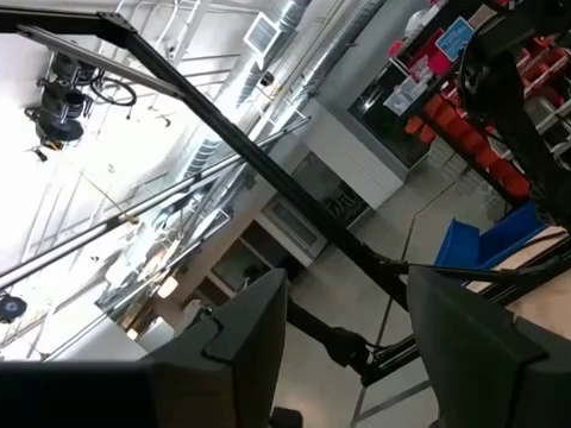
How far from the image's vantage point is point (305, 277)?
582.9 cm

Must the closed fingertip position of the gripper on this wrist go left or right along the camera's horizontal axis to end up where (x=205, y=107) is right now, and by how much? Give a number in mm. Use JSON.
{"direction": "left", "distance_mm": 192}

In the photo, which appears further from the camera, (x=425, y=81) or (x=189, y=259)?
(x=189, y=259)

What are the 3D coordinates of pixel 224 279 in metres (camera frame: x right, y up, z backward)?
(-0.907, -0.991, -5.795)

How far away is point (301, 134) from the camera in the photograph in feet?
19.38

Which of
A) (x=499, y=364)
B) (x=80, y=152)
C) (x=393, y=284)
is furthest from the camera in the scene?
(x=80, y=152)

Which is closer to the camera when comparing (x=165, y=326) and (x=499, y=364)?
(x=499, y=364)

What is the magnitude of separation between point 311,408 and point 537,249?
328.2cm

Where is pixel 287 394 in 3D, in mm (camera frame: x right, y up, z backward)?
(26, -2079, -4386)

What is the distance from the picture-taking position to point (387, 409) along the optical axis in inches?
99.55

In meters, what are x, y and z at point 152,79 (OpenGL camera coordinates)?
(-0.281, 0.287, -0.831)

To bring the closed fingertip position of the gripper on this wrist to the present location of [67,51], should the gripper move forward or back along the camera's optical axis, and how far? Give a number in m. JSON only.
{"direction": "forward", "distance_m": 0.629}

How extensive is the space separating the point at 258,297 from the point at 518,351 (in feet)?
0.16

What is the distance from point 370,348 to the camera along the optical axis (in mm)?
1017

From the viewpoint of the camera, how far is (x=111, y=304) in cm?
553.2

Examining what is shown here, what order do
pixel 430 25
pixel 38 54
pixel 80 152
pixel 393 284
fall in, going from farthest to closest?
pixel 430 25
pixel 80 152
pixel 38 54
pixel 393 284

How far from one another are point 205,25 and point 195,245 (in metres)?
3.18

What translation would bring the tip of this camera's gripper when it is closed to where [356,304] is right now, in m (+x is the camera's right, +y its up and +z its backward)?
(0.852, -1.092, -4.509)

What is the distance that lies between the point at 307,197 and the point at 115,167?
374.8cm

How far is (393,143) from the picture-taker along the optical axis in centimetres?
568.2

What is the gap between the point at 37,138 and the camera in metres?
3.01

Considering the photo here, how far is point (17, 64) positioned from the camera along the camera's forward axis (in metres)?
2.45

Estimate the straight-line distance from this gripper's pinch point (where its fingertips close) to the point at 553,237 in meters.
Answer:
0.87

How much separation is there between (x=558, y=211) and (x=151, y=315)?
230.22 inches

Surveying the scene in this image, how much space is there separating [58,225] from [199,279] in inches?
87.09

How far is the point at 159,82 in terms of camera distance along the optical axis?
841mm

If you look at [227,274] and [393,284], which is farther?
[227,274]
